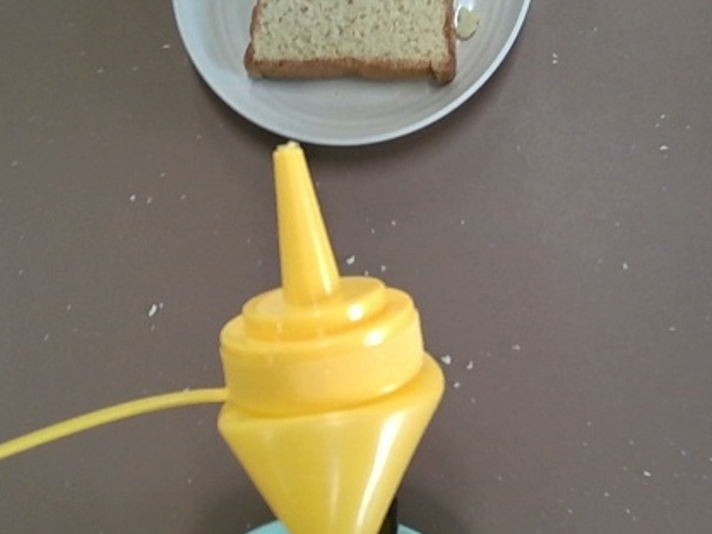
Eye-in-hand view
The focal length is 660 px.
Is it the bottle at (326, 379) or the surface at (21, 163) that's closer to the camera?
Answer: the bottle at (326, 379)
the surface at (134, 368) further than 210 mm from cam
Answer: yes
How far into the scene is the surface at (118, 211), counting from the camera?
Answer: 401 mm
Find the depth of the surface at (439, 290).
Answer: 361 mm
